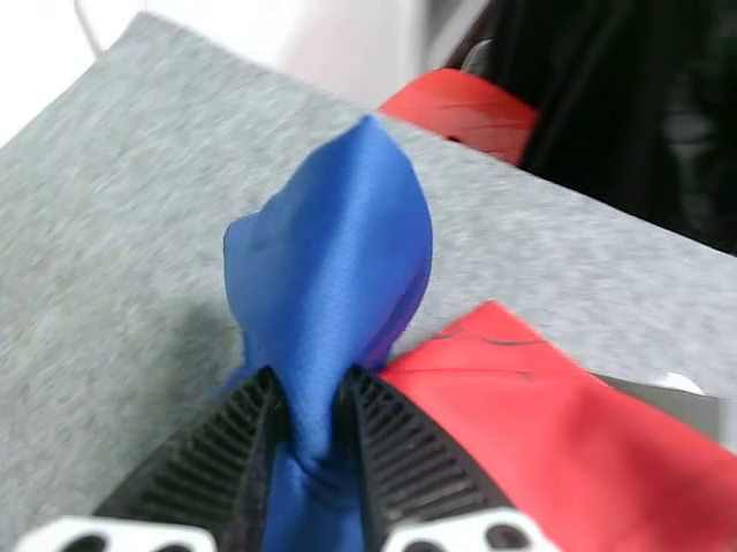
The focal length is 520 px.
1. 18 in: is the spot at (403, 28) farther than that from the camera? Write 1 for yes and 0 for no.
1
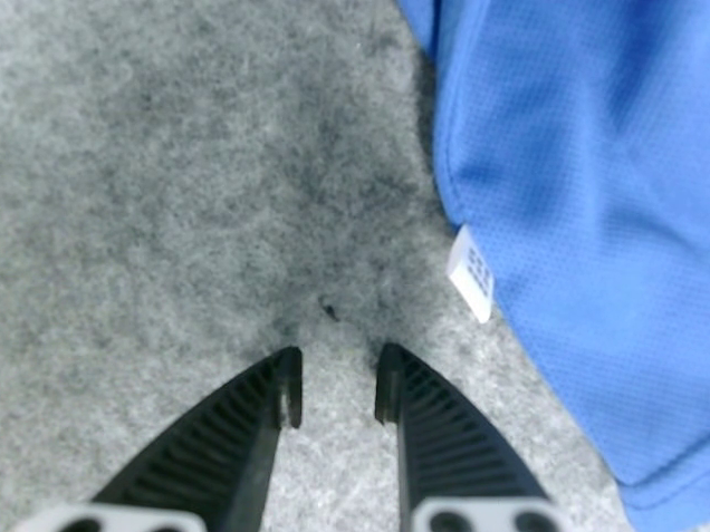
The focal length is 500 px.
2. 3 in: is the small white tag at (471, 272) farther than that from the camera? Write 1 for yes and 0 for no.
1
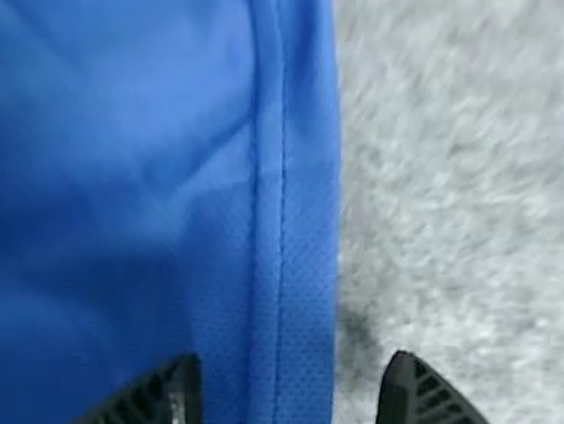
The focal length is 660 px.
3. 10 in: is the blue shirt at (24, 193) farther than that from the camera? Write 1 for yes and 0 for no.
0
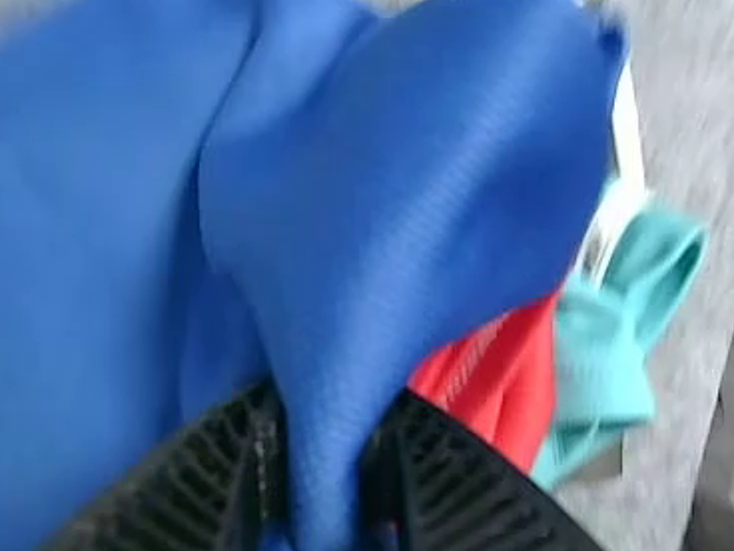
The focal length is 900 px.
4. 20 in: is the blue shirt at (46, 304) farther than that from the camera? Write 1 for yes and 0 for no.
0
